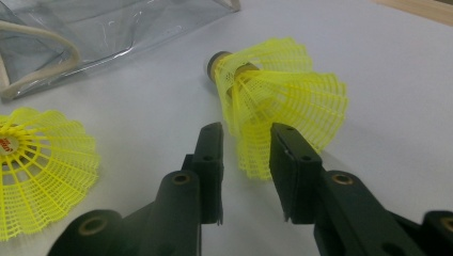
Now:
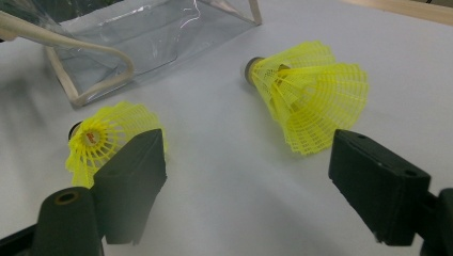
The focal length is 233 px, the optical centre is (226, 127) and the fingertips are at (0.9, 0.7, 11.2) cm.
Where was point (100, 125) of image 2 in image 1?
[16, 129]
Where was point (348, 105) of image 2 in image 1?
[323, 119]
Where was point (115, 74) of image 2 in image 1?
[59, 61]
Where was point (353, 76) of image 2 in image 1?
[329, 87]
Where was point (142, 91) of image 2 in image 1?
[89, 84]
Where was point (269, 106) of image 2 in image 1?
[226, 115]
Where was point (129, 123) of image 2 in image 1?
[52, 129]
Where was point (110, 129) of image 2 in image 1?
[31, 135]
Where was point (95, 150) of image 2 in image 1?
[11, 161]
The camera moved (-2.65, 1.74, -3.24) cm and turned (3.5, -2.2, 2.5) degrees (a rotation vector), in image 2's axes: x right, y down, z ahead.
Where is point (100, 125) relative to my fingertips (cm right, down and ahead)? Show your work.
Match in image 1: (16, 129)
Lens distortion: small
Corrected for the turn = (16, 129) rotated by (-3.5, 2.2, -2.5) degrees = (32, 152)
Disparity in x = 32 - 100 = -68 px
Pixels from centre = 32 - 226 = -194 px
Depth = (focal length * move right - pixels from centre * move ahead) / disparity = (233 * (-2.65) - (-194) * (-3.24)) / (-68) = (-617.45 - 628.56) / (-68) = -1246.01 / (-68) = 18.3 cm
Right of the camera = (x - centre x) * depth / focal length = (100 - 226) * 18.3 / 233 = -9.9 cm
Down from the camera = (y - centre y) * depth / focal length = (125 - 127) * 18.3 / 233 = -0.2 cm
Offset = (right, down, depth) - fingertips = (-9.9, -0.2, 18.3) - (0.9, 0.7, 11.2) = (-10.8, -0.9, 7.1) cm
Between the fingers? no
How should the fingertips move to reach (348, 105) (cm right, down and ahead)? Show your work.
Match in image 1: (323, 119)
Lens distortion: small
Corrected for the turn = (323, 119) rotated by (-3.5, 2.2, -2.5) degrees = (333, 129)
Disparity in y = 129 - 105 = 24 px
Pixels from centre = 129 - 127 = 2 px
Depth = (focal length * move down - pixels from centre * move ahead) / disparity = (233 * 1.74 - 2 * (-3.24)) / 24 = (405.42 - (-6.48)) / 24 = 411.9 / 24 = 17.2 cm
Right of the camera ≈ 9.2 cm
Down from the camera ≈ -1.7 cm
Offset = (right, down, depth) - fingertips = (9.2, -1.7, 17.2) - (0.9, 0.7, 11.2) = (8.3, -2.4, 6.0) cm
Between the fingers? no
